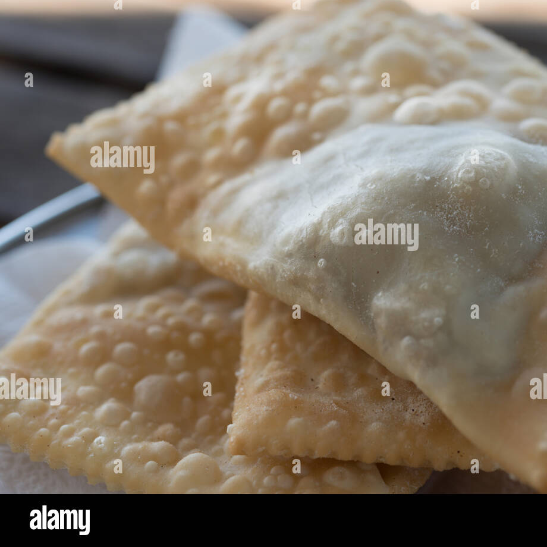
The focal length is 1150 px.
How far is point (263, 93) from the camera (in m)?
0.234
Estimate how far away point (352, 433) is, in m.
0.197
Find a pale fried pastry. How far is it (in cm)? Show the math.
Position in the image: (333, 398)
Opposite edges: (242, 357), (493, 468)
Size in pixels = √((493 - 242)² + (468 - 357)²) = 274 px
Physical size ≈ 4.8 cm
Distance from the camera = focal length · physical size / size in pixels = 1150 · 4.8 / 274 = 20.1 cm
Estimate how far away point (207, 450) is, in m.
0.209
